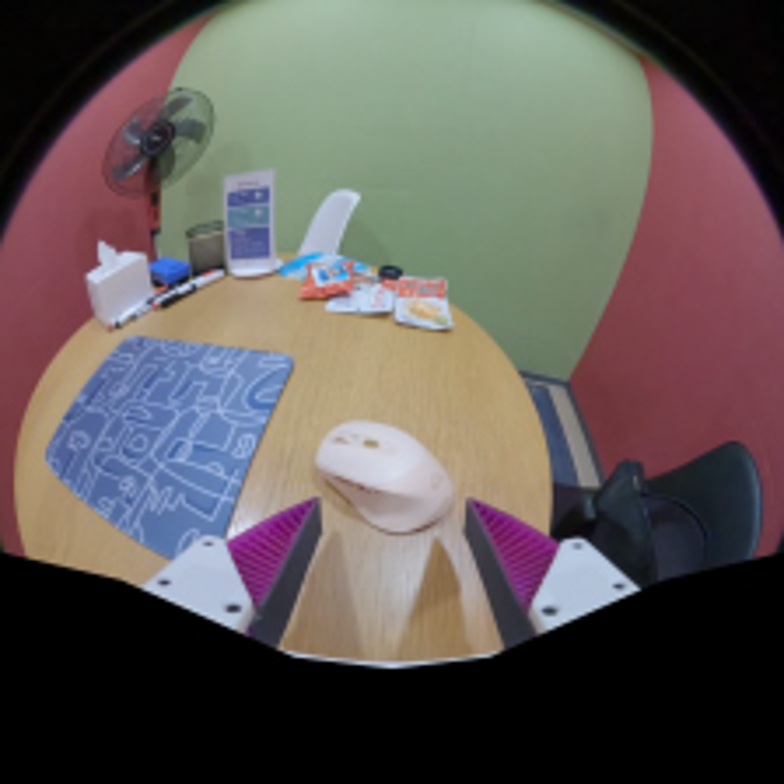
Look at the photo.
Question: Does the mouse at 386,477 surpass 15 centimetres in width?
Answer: no

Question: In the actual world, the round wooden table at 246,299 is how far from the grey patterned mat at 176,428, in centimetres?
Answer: 26.8 centimetres

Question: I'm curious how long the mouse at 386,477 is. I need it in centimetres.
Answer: 10.2 centimetres

